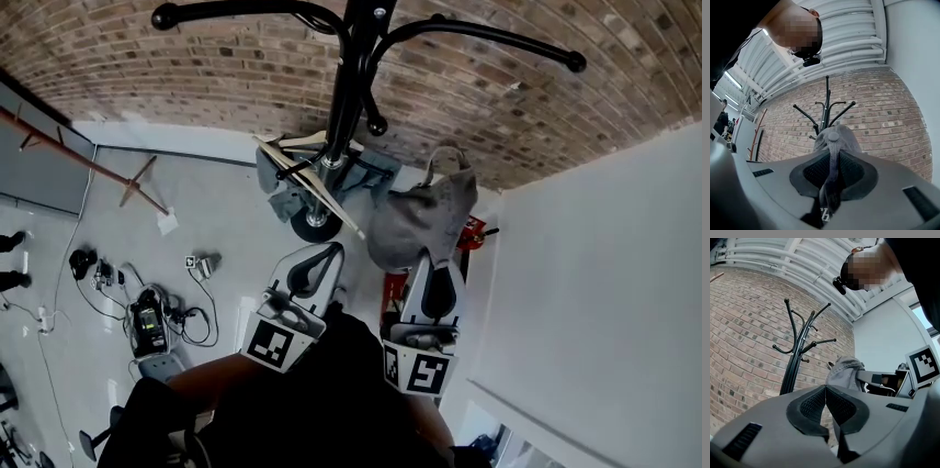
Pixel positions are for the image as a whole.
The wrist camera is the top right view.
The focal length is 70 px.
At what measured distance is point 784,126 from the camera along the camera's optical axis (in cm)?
99.8

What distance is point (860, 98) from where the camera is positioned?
0.672 m

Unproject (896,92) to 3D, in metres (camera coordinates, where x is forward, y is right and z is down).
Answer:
(0.504, 0.803, -0.266)

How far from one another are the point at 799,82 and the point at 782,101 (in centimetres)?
58.9

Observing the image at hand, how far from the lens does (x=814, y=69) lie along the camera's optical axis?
1.145 metres

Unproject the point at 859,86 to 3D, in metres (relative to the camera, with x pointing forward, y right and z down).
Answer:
(0.760, 0.439, -0.371)

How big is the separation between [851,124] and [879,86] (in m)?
0.606

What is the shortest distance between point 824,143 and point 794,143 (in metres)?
0.804

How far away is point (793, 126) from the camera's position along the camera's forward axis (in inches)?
35.44

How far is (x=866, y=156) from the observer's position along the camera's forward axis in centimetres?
7.0

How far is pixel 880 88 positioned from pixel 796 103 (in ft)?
4.088

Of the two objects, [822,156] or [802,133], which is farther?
[802,133]

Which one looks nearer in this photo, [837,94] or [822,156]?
[822,156]

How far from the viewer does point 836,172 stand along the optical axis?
0.295 ft

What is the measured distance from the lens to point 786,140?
2.742ft

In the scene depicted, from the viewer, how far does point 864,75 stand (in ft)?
2.710

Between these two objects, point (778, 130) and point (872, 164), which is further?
point (778, 130)
